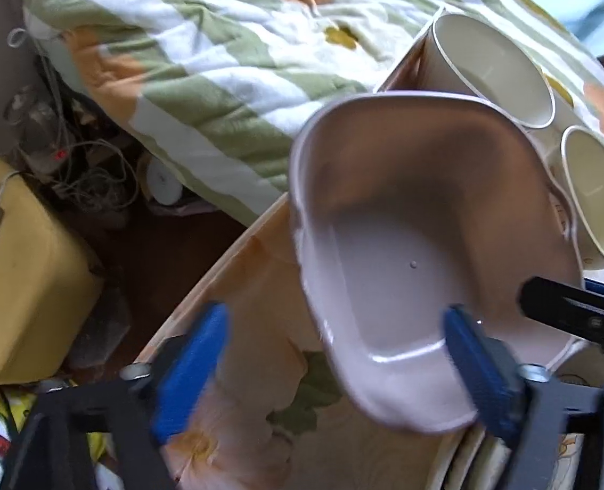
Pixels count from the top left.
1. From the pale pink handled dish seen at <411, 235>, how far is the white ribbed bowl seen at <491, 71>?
17.9 centimetres
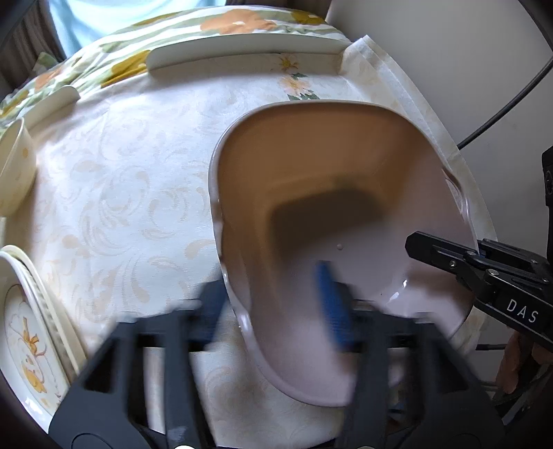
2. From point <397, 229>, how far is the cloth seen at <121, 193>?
22.6 centimetres
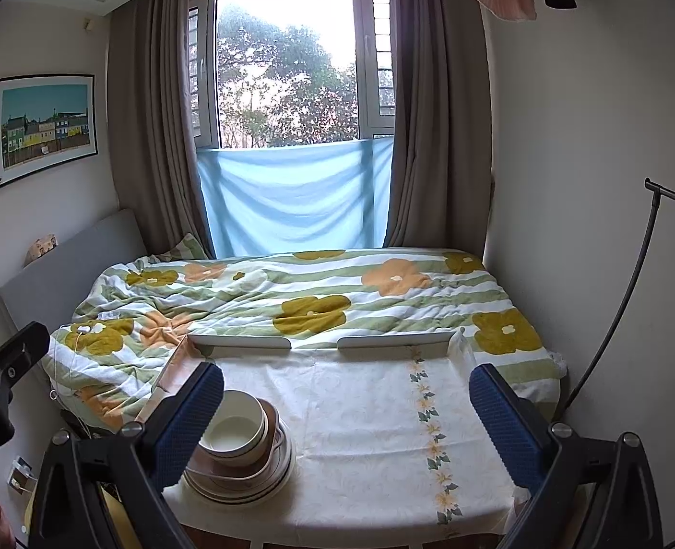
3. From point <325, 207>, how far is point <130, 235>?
127.7 centimetres
